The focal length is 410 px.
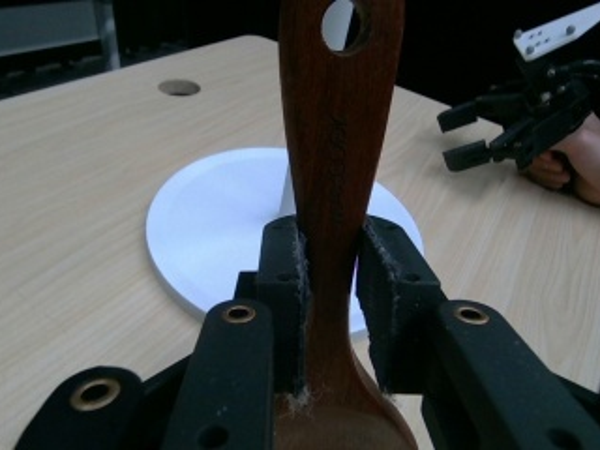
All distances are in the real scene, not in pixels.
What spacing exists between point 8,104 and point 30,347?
0.296 m

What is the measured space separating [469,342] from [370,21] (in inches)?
2.40

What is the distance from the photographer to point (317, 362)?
0.336ft

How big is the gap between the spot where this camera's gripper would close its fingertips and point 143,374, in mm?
156

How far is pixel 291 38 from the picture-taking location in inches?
3.13

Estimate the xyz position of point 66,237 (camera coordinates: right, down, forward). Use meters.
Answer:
(-0.163, 0.008, 0.280)

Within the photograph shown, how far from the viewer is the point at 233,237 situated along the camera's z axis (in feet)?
0.960

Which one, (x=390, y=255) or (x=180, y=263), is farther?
(x=180, y=263)

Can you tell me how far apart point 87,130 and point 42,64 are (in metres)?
1.934

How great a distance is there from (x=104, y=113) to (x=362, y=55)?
402 millimetres

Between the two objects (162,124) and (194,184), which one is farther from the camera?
(162,124)

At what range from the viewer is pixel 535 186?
0.438 m

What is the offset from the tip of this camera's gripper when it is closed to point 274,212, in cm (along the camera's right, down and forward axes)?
(-2.8, -1.7, 20.8)

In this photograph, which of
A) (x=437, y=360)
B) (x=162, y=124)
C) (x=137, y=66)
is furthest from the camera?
(x=137, y=66)

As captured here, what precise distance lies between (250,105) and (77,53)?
1970mm

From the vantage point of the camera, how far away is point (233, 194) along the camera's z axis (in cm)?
32.9

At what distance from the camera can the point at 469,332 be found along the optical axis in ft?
0.219

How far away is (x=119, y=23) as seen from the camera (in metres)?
2.060

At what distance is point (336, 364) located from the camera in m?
0.103

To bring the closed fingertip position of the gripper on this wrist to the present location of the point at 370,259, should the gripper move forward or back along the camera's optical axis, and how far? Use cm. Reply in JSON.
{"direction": "back", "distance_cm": 2.3}

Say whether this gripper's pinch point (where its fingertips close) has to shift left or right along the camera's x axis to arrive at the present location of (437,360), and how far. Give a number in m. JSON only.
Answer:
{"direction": "right", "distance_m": 0.017}

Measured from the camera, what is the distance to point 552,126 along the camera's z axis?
36.6cm

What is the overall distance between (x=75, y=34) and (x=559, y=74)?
1.792 meters

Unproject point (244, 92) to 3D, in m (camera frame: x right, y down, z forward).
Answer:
(-0.068, -0.163, 0.500)

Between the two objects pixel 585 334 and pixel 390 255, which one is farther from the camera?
pixel 585 334

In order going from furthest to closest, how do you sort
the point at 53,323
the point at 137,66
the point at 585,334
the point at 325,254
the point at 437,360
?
the point at 137,66 > the point at 585,334 > the point at 53,323 > the point at 325,254 > the point at 437,360

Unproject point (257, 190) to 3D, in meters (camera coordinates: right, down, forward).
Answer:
(-0.035, -0.029, 0.339)
